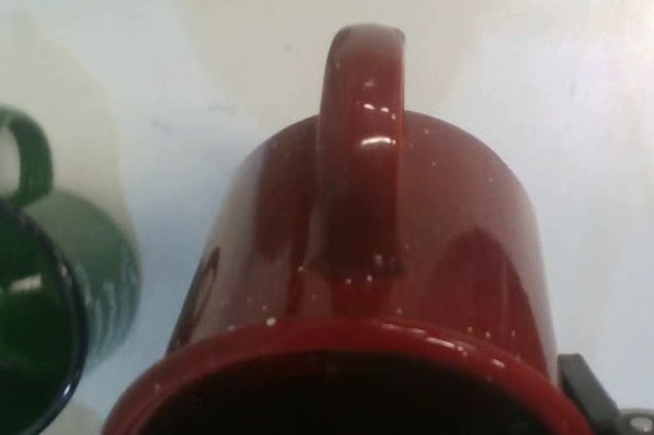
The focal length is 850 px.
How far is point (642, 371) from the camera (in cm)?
34.6
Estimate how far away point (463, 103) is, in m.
0.326
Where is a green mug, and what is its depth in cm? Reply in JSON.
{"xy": [17, 327], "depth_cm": 33.9}
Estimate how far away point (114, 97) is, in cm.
32.7
